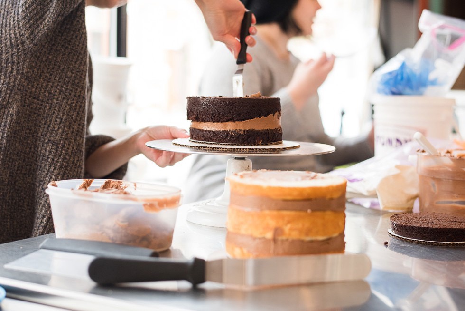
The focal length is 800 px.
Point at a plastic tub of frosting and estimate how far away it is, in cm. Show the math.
Location: (115, 211)
Edge pixels: (50, 205), (175, 218)
Span in pixels = sqrt((175 - 50)**2 + (218 - 205)**2) = 126 px
Actual span ~ 16.8 cm
Depth = focal length * actual span / span in pixels = 800 * 16.8 / 126 = 106.7 cm
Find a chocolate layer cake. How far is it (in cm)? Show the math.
Location: (284, 213)
Edge pixels: (227, 217), (344, 210)
Span in pixels = sqrt((344 - 227)**2 + (217 - 210)**2) = 117 px
Actual span ~ 14.8 cm
Depth = focal length * actual span / span in pixels = 800 * 14.8 / 117 = 101.2 cm
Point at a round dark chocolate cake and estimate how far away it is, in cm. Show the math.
Location: (235, 120)
Edge pixels: (188, 117), (280, 121)
Span in pixels = sqrt((280 - 188)**2 + (121 - 117)**2) = 92 px
Actual span ~ 16.0 cm
Depth = focal length * actual span / span in pixels = 800 * 16.0 / 92 = 139.1 cm
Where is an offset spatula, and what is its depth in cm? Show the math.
Location: (234, 270)
Edge pixels: (88, 270), (369, 268)
Span in pixels = sqrt((369 - 88)**2 + (270 - 268)**2) = 281 px
Actual span ~ 34.4 cm
Depth = focal length * actual span / span in pixels = 800 * 34.4 / 281 = 97.9 cm
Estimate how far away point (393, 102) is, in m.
1.851
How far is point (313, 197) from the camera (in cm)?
100.5
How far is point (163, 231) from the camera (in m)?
1.101
